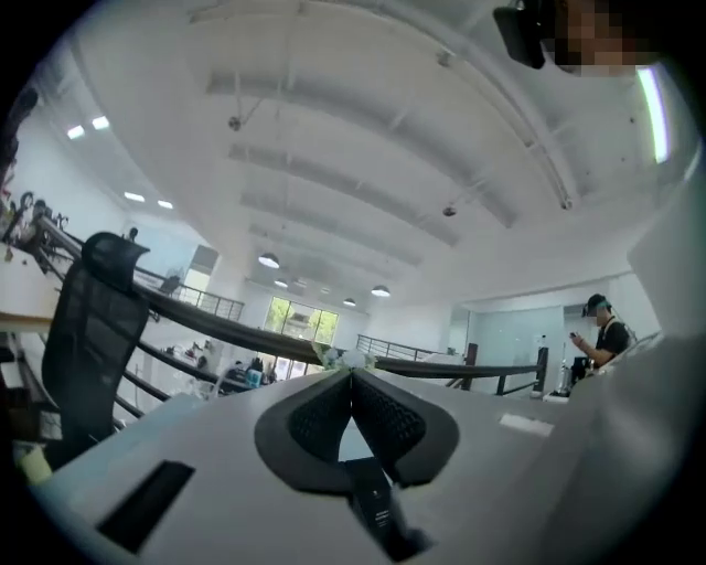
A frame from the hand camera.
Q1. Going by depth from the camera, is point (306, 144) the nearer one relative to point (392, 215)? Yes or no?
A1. Yes

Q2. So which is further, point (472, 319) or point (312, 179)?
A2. Point (472, 319)

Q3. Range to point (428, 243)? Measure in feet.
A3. 13 feet

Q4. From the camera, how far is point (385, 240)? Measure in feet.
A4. 14 feet

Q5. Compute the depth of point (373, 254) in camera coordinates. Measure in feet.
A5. 16 feet

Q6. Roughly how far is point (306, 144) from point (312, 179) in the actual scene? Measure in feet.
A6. 2 feet

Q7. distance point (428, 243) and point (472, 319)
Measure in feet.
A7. 8 feet

